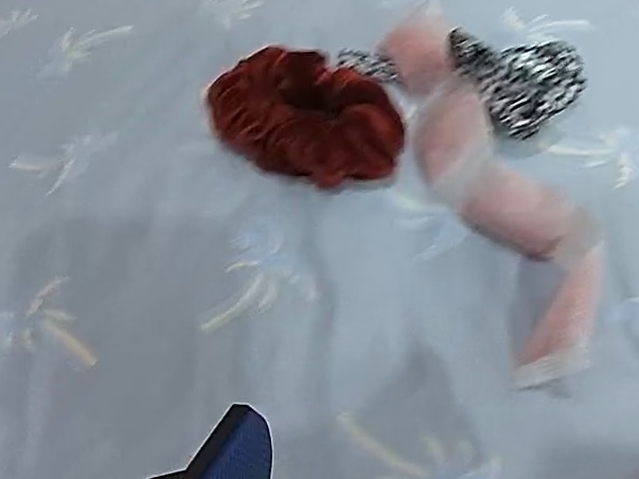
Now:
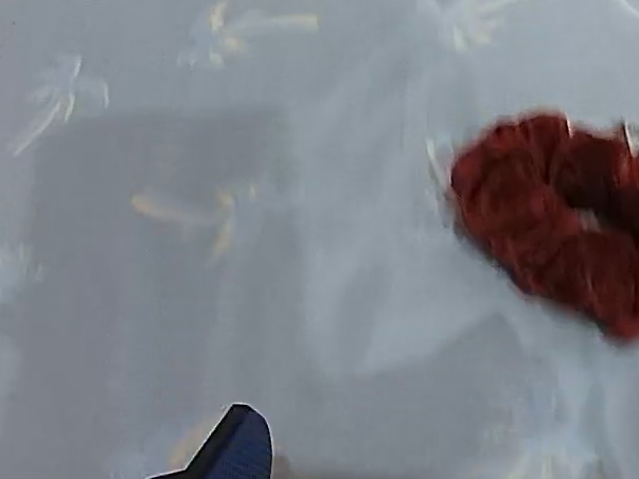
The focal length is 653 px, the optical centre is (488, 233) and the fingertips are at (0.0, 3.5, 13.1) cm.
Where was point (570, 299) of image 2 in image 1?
[287, 166]
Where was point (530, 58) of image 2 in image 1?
[280, 22]
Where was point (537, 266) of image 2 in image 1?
[257, 145]
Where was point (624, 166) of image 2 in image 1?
[321, 70]
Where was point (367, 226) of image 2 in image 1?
[157, 147]
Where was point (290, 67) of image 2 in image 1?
[114, 61]
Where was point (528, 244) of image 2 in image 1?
[249, 131]
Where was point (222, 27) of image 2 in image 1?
[69, 45]
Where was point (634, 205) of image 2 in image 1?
[328, 94]
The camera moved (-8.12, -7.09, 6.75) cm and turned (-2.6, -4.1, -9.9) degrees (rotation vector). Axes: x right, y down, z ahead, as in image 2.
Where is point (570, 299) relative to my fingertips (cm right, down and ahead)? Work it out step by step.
Same point in image 1: (287, 166)
Lens distortion: small
Without the rotation = (287, 166) rotated by (2.6, 4.1, 9.9) degrees = (352, 108)
Disparity in x = 352 - 570 = -218 px
Pixels from centre = 352 - 488 = -136 px
Depth = (focal length * move right - pixels from centre * move ahead) / disparity = (653 * (-8.12) - (-136) * 6.75) / (-218) = (-5302.36 - (-918)) / (-218) = -4384.36 / (-218) = 20.1 cm
Right of the camera = (x - centre x) * depth / focal length = (570 - 488) * 20.1 / 653 = 2.5 cm
Down from the camera = (y - centre y) * depth / focal length = (299 - 233) * 20.1 / 653 = 2.0 cm
From the fingertips = (right, down, depth) - fingertips = (2.5, 2.0, 20.1) - (0.0, 3.5, 13.1) = (2.5, -1.5, 7.0) cm
Between the fingers? no
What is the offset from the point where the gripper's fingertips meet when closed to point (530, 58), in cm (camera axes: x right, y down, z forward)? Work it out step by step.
Same point in image 1: (280, 22)
Lens distortion: too large to triangulate
Estimated depth ~ 25.1 cm
Right of the camera ~ 1.7 cm
Down from the camera ~ -6.9 cm
From the fingertips = (right, down, depth) - fingertips = (1.7, -6.9, 25.1) - (0.0, 3.5, 13.1) = (1.7, -10.4, 12.0) cm
Between the fingers? no
